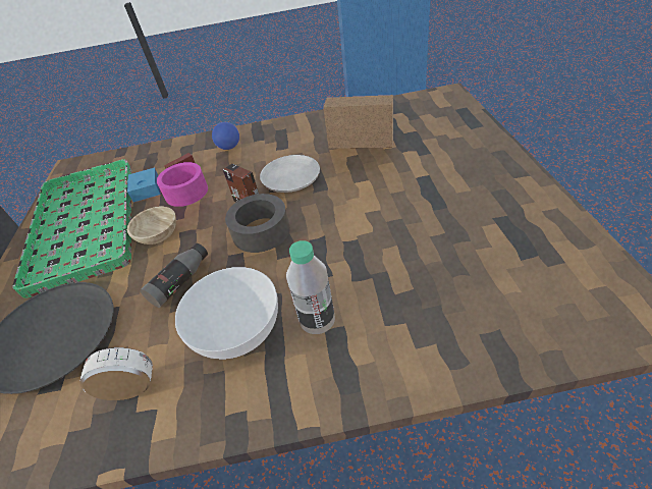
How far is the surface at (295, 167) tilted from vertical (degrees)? 89°.
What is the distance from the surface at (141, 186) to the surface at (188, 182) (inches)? 5.1 inches.
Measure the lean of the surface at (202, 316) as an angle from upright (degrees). 40°.
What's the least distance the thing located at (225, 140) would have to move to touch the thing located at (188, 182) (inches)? 4.2 inches.
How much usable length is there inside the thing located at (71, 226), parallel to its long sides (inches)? 14.2 inches.
